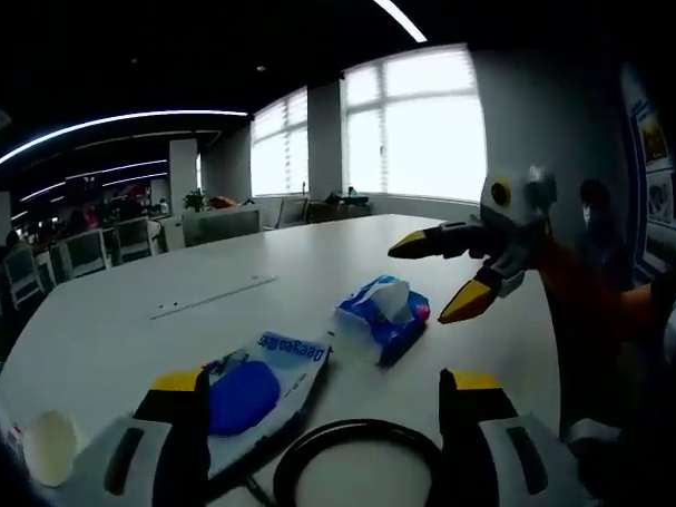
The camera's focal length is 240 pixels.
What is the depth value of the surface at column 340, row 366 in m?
0.26 meters
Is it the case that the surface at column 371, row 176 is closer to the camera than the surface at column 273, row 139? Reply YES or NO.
YES
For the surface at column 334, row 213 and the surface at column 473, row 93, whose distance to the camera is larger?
the surface at column 334, row 213
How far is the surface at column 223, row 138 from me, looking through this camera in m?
4.93 meters
